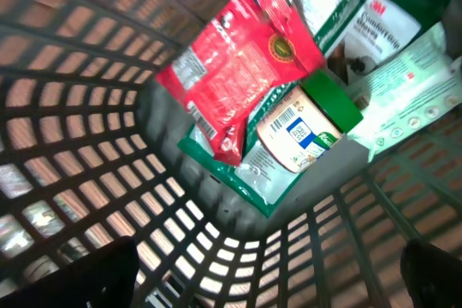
Q1. How far apart sideways are the gripper tips and the barcode at (x=285, y=116), and in what direction?
A1. 16 millimetres right

Q2. To center the green ribbed lid on the gripper's axis, what sideways and vertical motion is required?
A2. 45 millimetres right / 20 millimetres up

Q3. The barcode at (x=285, y=116): still ahead of the fingertips after they advance 260 millimetres in the direction they face? True or false?
A3. False

Q4. How far from the tips of my gripper is the thin red crinkly packet at (x=251, y=54)?
A4. Approx. 211 millimetres

